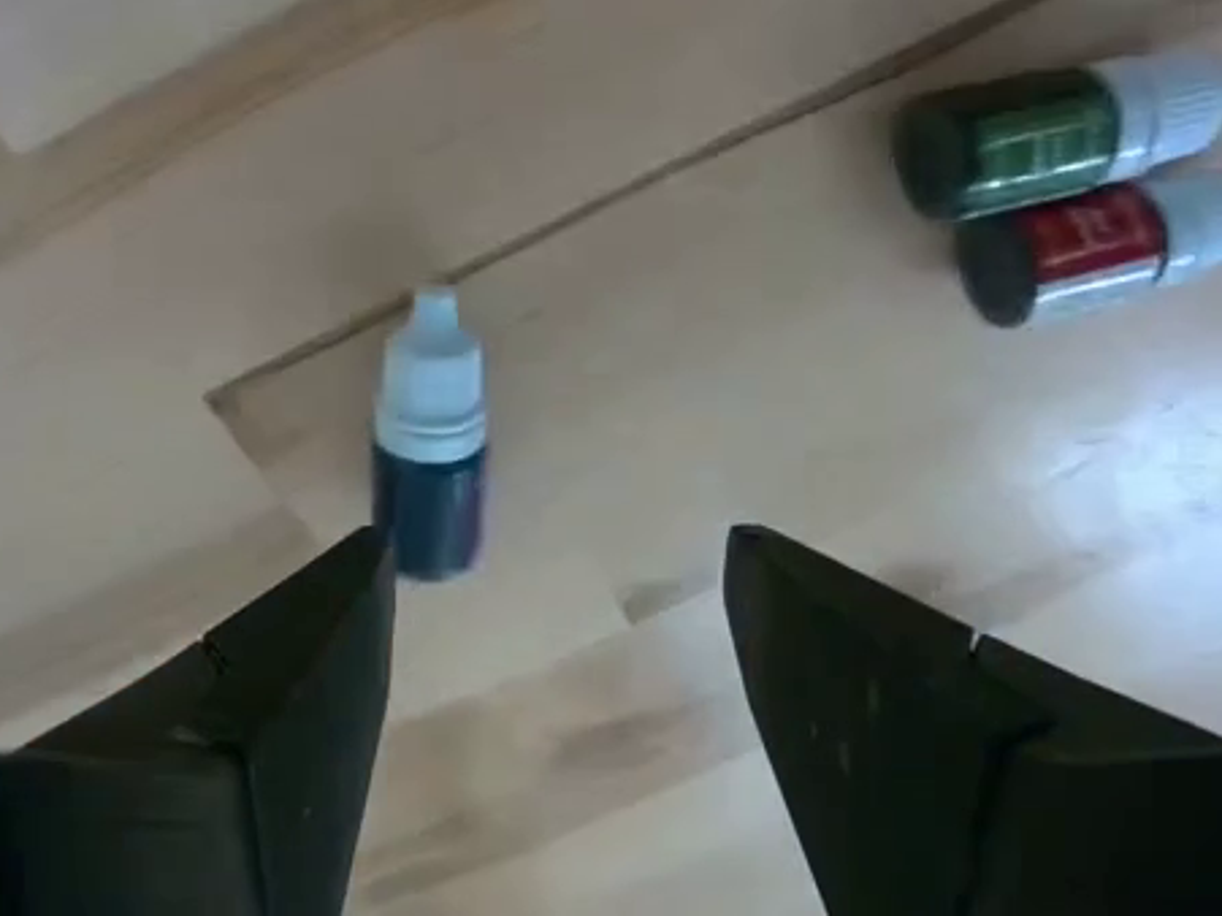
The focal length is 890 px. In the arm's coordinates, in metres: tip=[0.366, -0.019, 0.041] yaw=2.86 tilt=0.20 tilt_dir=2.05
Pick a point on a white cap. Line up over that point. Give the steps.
White cap: pixel (432, 418)
Spot straight below the gripper: (519, 396)
Error right in the picture ≈ -0.016 m
Error up in the picture ≈ 0.005 m, after correcting for the viewing angle (in raw pixels, the point is below the landing spot)
Picture right, in the arm's axes = (cos(yaw), sin(yaw)) = (cos(2.86), sin(2.86)) = (-0.961, 0.278)
Picture up, in the arm's axes = (-sin(yaw), cos(yaw)) = (-0.278, -0.961)
Move = error right * picture right + error up * picture up = -0.016 * (-0.961, 0.278) + 0.005 * (-0.278, -0.961) = (0.014, -0.009) m
Goal = tip + move = (0.366, -0.019) + (0.014, -0.009) = (0.380, -0.028) m
Distance to move = sqrt(0.014^2 + (-0.009)^2) = 0.017 m
Lined up before the move (within 0.02 m)? 0.017 < 0.02, so yes
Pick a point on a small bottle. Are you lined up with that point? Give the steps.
Small bottle: pixel (1017, 142)
Spot straight below the gripper: (519, 396)
Error right in the picture ≈ 0.070 m
Error up in the picture ≈ 0.044 m
Picture right, in the arm's axes = (cos(yaw), sin(yaw)) = (cos(2.86), sin(2.86)) = (-0.961, 0.278)
Picture up, in the arm's axes = (-sin(yaw), cos(yaw)) = (-0.278, -0.961)
Move = error right * picture right + error up * picture up = 0.070 * (-0.961, 0.278) + 0.044 * (-0.278, -0.961) = (-0.080, -0.023) m
Goal = tip + move = (0.366, -0.019) + (-0.080, -0.023) = (0.286, -0.042) m
Distance to move = sqrt((-0.080)^2 + (-0.023)^2) = 0.083 m
Lined up (within 0.02 m)? 0.083 >= 0.02, so no
